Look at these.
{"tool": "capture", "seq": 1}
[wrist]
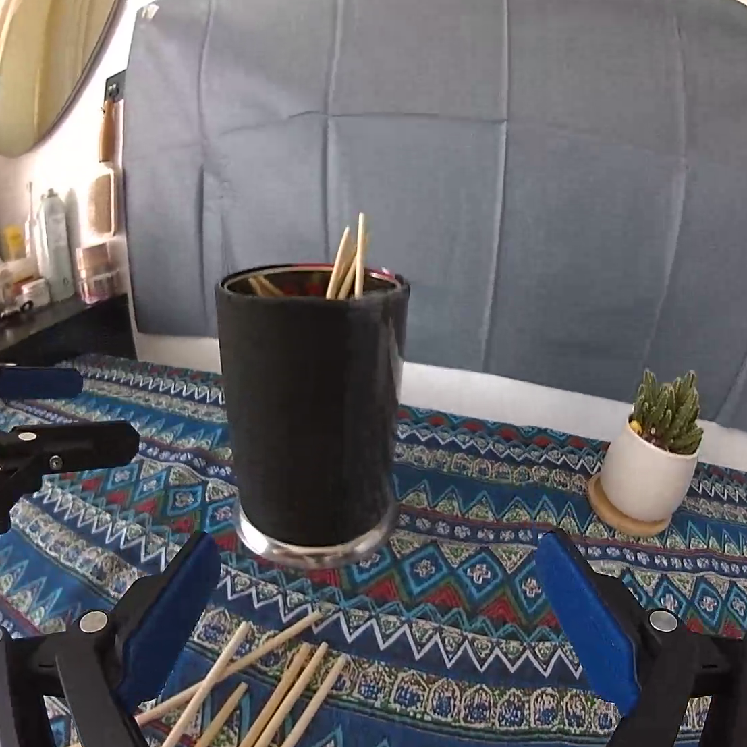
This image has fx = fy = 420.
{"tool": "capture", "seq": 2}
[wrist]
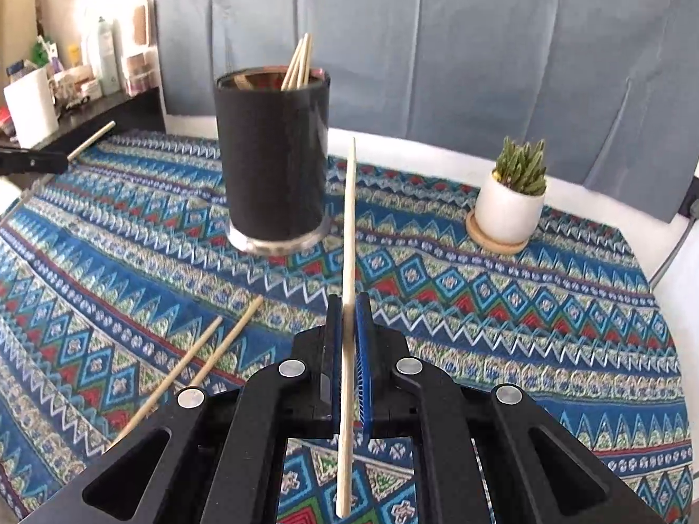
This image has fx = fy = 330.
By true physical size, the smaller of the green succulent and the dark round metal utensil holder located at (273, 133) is the green succulent.
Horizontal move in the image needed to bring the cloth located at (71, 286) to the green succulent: right.
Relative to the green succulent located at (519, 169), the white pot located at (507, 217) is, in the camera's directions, 0 inches left, 2 inches down and 0 inches forward.
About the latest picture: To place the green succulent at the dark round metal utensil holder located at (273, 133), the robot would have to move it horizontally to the left in the image.
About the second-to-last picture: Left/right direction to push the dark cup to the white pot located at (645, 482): right.
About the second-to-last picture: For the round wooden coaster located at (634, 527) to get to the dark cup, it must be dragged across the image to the left.
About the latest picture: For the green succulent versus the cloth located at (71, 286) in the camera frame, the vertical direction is up.
